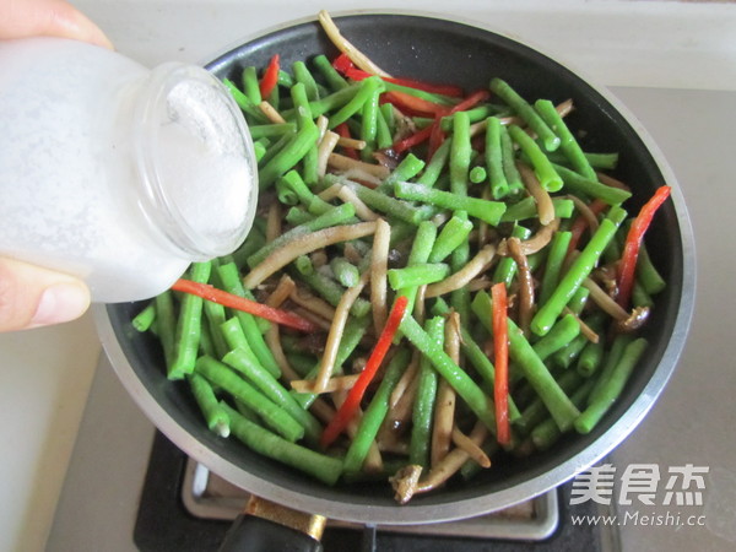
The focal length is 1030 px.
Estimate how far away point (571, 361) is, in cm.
40.3
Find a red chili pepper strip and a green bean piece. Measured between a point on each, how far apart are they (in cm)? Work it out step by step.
Red chili pepper strip: pixel (501, 363), depth ≈ 38.5 cm
Green bean piece: pixel (425, 400), depth ≈ 38.8 cm
Gap in the image plane ≈ 3.2 cm
Depth gap = 38.8 − 38.5 = 0.3 cm
Total distance = √(gap in the image plane² + depth gap²) = √(3.2² + 0.3²) = 3.2 cm
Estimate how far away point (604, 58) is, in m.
0.541
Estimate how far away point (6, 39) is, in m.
0.344
